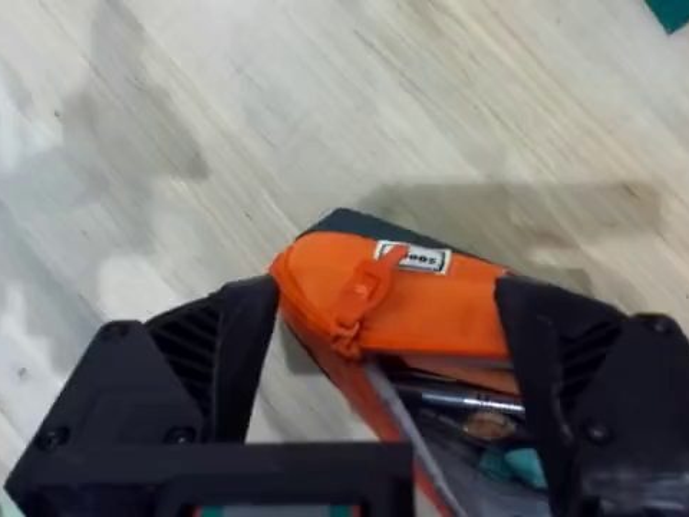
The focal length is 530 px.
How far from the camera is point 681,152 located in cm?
27.3

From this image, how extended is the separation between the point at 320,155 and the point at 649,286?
7.82 inches

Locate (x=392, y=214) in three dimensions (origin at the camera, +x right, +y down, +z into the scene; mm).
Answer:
(28, -25, 300)

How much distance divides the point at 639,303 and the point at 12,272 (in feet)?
1.23

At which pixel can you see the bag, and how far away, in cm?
(435, 310), 21.9 cm

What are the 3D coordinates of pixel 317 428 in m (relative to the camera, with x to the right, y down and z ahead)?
(-0.015, 0.101, 0.314)

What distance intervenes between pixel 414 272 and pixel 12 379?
0.885ft

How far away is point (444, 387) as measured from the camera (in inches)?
10.07

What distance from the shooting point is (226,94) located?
0.31m

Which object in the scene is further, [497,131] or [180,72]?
[180,72]

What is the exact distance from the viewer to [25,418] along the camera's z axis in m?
0.34

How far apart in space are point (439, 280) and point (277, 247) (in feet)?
0.37

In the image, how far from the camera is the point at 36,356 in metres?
0.34

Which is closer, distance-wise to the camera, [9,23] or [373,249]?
[373,249]

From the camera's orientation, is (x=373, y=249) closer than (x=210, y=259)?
Yes

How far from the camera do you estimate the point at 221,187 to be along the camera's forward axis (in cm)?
31.7

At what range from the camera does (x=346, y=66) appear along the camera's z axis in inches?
11.84

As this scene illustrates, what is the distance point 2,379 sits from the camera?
34.6 cm

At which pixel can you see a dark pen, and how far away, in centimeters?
[451, 395], 25.4 centimeters
